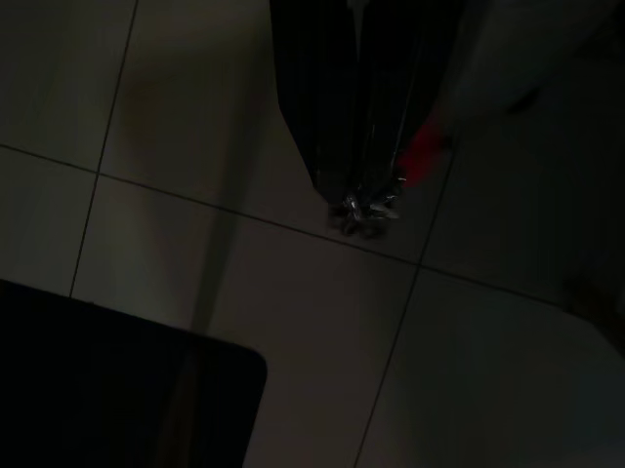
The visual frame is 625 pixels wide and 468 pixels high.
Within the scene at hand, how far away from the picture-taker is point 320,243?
26.97 inches

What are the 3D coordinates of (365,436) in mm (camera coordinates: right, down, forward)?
(104, 381, 748)

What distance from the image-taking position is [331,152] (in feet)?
0.267

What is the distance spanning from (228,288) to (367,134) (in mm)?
660

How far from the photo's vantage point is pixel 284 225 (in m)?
0.685

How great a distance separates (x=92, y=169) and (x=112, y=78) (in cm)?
16.8

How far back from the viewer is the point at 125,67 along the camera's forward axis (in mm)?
688

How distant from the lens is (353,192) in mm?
99

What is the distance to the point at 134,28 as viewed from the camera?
0.683 metres

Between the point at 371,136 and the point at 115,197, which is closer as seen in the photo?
the point at 371,136

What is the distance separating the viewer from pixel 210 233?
695 millimetres

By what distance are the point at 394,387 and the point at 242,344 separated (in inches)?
11.67

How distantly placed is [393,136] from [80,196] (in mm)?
769

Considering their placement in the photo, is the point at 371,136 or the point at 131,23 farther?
the point at 131,23

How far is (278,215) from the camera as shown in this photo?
26.88 inches

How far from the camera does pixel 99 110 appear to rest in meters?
0.696

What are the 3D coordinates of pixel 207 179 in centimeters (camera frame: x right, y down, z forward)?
(-18.6, -10.8, 68.7)

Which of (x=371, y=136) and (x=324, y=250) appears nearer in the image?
(x=371, y=136)

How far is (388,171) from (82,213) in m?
0.760

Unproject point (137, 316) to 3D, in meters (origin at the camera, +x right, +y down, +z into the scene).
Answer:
(-0.329, 0.143, 0.724)

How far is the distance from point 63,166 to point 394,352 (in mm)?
698
